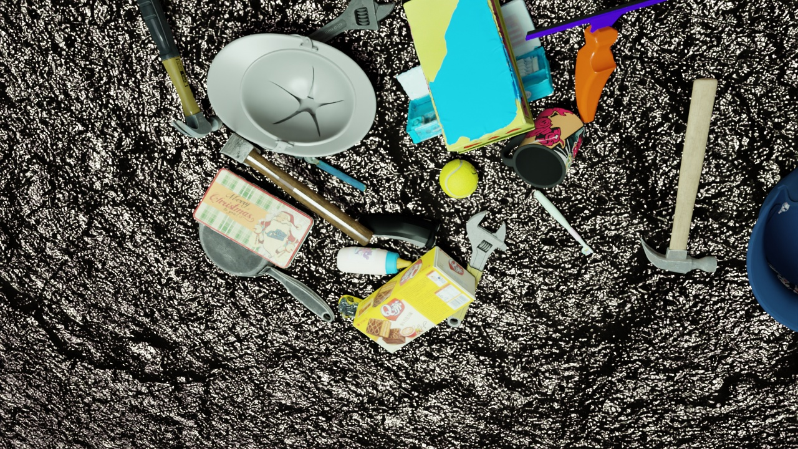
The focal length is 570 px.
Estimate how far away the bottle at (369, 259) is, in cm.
110.8
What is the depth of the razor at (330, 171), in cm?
104.5
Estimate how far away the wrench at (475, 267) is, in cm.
109.1
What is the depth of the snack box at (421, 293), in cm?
109.6
